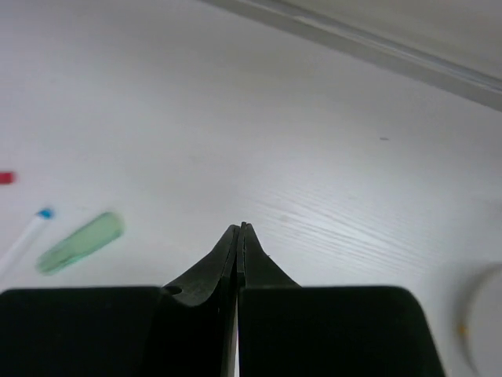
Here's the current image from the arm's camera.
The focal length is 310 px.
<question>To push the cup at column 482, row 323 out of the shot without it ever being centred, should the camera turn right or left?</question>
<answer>left</answer>
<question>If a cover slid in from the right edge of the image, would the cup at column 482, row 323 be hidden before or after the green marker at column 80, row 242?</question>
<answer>before</answer>
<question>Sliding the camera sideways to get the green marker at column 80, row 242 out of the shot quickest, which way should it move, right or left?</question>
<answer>right</answer>
